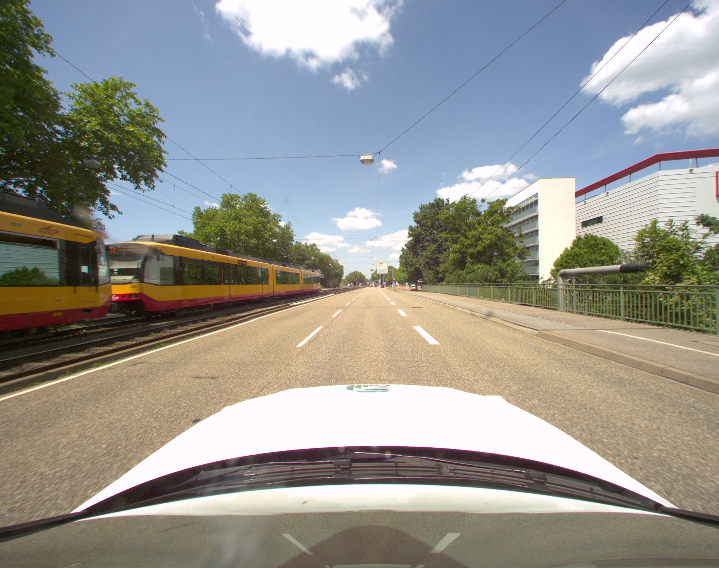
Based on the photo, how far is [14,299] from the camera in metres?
6.57

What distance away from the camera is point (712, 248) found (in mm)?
7829

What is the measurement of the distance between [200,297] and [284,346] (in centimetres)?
977

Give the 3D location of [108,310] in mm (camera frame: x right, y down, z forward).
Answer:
(-8549, 935, 8999)

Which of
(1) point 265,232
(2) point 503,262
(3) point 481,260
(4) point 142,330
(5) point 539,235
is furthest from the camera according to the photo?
(5) point 539,235

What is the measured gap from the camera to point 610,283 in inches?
363

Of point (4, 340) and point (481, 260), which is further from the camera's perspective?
point (481, 260)

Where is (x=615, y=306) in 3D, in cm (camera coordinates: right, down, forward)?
(846, 78, 908)

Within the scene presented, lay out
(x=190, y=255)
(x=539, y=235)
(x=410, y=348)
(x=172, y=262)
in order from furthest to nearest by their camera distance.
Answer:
(x=539, y=235), (x=190, y=255), (x=172, y=262), (x=410, y=348)

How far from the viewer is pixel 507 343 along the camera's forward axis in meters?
6.70

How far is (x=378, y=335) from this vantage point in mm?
7935

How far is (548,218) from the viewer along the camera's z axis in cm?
5962

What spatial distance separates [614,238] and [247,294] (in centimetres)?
7777

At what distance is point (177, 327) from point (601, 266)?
39314 mm

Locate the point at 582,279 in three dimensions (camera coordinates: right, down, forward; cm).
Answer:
(2886, -42, 3555)

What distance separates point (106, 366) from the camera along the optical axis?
4999 mm

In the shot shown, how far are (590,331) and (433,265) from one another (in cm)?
3799

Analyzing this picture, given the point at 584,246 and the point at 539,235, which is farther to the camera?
the point at 539,235

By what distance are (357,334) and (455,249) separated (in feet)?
102

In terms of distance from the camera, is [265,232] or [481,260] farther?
[265,232]

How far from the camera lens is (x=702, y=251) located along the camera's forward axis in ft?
25.0

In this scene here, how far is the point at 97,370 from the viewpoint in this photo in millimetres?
4832

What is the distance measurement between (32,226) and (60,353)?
340 centimetres
